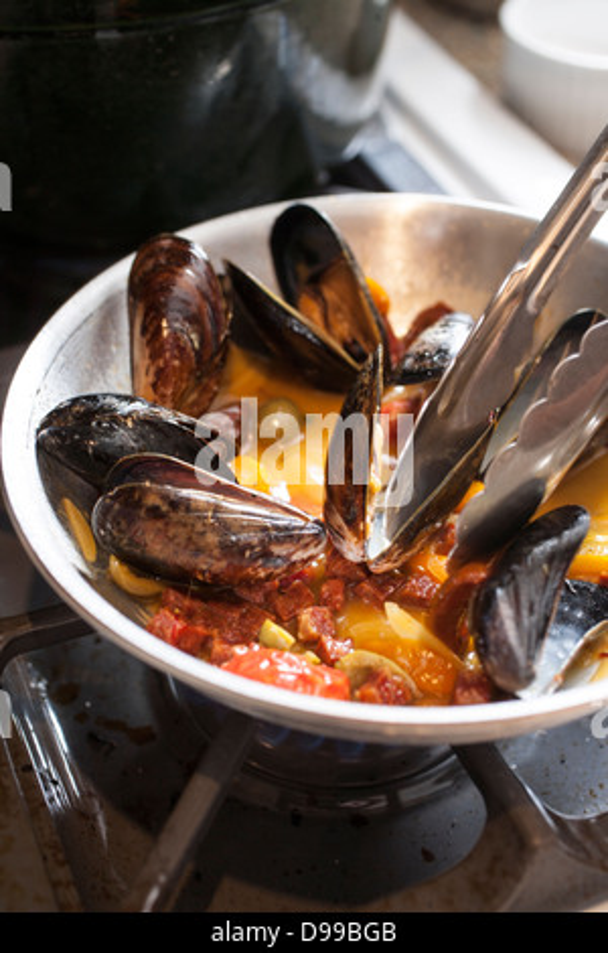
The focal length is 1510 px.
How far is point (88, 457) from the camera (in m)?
0.474
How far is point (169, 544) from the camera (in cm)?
45.4
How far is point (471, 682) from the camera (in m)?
0.437
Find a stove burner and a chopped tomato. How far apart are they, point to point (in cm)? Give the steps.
Stove burner: pixel (325, 767), depth: about 47.8 cm
Chopped tomato: pixel (288, 672), depth: about 43.9 cm
Difference across the image: about 3.7 cm
Depth difference = 47.8 - 43.9 = 3.9 cm
Total distance = sqrt(difference across the image^2 + depth difference^2) = sqrt(3.7^2 + 3.9^2) = 5.4 cm
